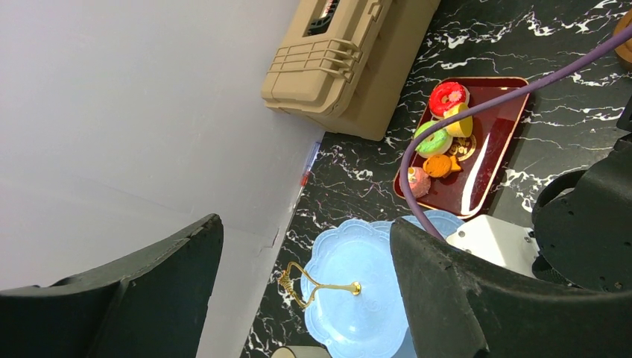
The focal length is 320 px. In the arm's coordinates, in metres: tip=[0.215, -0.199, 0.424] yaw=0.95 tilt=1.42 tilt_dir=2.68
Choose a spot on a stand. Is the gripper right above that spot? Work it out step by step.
Stand: at (358, 313)
Where the gripper would land: (530, 301)
Gap right in the image ≈ -0.128 m
Gap up in the image ≈ -0.019 m
Image right, in the arm's axes = (cos(yaw), sin(yaw)) = (cos(0.95), sin(0.95)) = (0.582, 0.813)
Image up, in the arm's axes = (-sin(yaw), cos(yaw)) = (-0.813, 0.582)
Move = gap right × image right + gap up × image up = -0.128 × (0.582, 0.813) + (-0.019) × (-0.813, 0.582) = (-0.059, -0.115) m
New position = tip + move = (0.215, -0.199) + (-0.059, -0.115) = (0.156, -0.314) m
Distance to move = √((-0.059)² + (-0.115)²) = 0.129 m
Lined up (within 0.02 m)? 0.129 ≥ 0.02, so no
